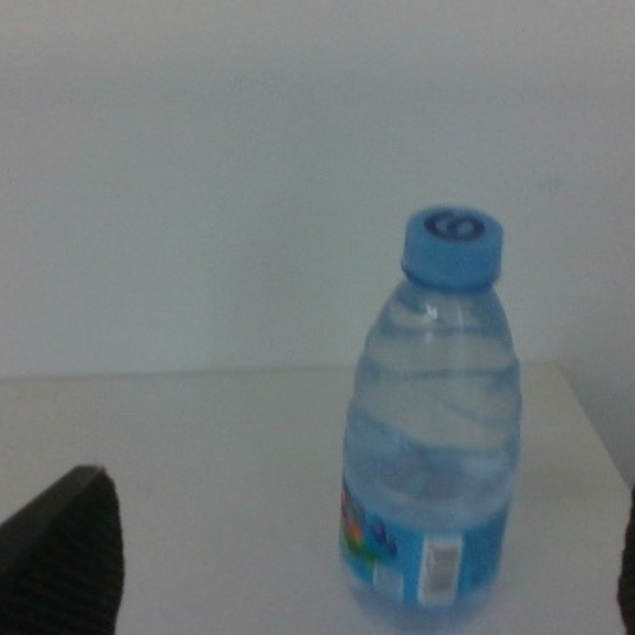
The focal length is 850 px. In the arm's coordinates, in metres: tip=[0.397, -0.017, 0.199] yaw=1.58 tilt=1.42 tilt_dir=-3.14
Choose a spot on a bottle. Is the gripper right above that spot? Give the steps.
Bottle: pixel (432, 426)
Spot straight below the gripper: below the picture
Error right in the picture ≈ 0.031 m
Error up in the picture ≈ 0.143 m
Picture right, in the arm's axes = (cos(yaw), sin(yaw)) = (cos(1.58), sin(1.58)) = (-0.009, 1.000)
Picture up, in the arm's axes = (-sin(yaw), cos(yaw)) = (-1.000, -0.009)
Move = error right * picture right + error up * picture up = 0.031 * (-0.009, 1.000) + 0.143 * (-1.000, -0.009) = (-0.143, 0.030) m
New position = tip + move = (0.397, -0.017) + (-0.143, 0.030) = (0.254, 0.013) m
Distance to move = sqrt((-0.143)^2 + 0.030^2) = 0.146 m
Lined up (within 0.02 m)? 0.146 >= 0.02, so no
